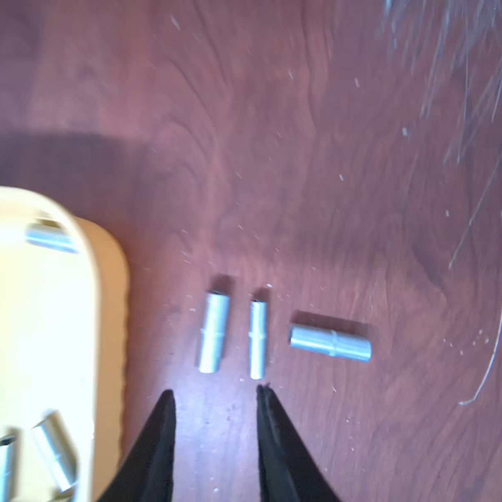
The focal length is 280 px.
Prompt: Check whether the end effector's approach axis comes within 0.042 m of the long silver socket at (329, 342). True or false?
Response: False

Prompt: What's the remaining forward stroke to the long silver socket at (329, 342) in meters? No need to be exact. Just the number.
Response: 0.07

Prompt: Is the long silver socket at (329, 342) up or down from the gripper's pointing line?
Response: down

